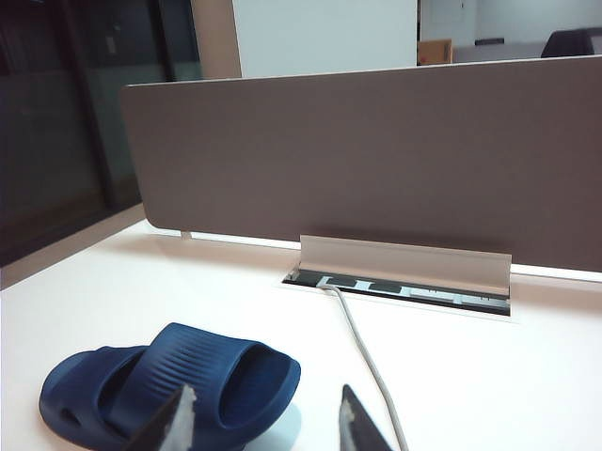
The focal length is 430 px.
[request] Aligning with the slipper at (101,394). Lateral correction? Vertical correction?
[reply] 0.205 m left, then 0.295 m down
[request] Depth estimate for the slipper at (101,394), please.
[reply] 0.438 m
